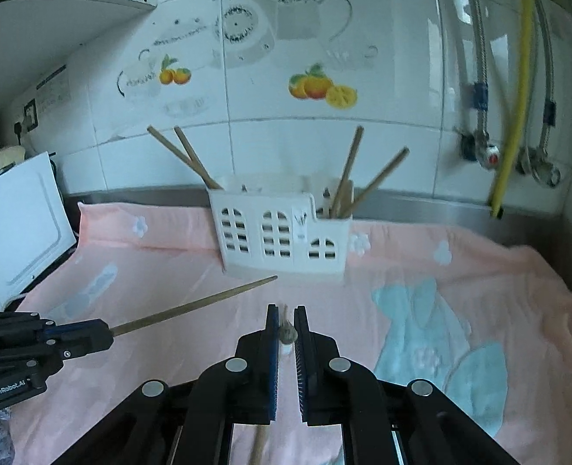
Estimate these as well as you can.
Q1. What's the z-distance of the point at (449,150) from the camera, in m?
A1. About 0.35 meters from the camera.

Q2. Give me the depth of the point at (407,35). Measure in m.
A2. I'd say 0.28 meters.

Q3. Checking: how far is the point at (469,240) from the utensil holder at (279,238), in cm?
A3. That's roughly 31 centimeters.

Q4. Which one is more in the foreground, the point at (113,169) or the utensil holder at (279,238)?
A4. The utensil holder at (279,238) is closest.

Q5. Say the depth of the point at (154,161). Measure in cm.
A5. About 46 centimeters from the camera.

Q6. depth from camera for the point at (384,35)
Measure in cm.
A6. The camera is 29 centimeters from the point at (384,35).

